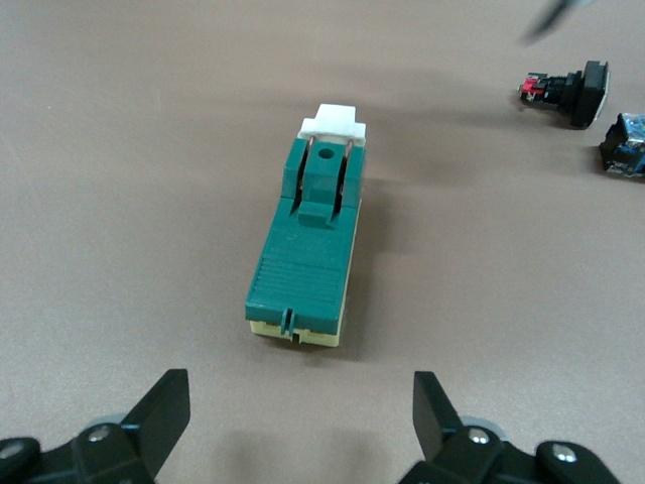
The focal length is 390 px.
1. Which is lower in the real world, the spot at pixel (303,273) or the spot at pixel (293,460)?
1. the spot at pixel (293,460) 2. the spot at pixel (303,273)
1.
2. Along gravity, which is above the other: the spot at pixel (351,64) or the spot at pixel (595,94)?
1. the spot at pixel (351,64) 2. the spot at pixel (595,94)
2.
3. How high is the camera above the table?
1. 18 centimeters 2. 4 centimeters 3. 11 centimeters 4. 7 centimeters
1.
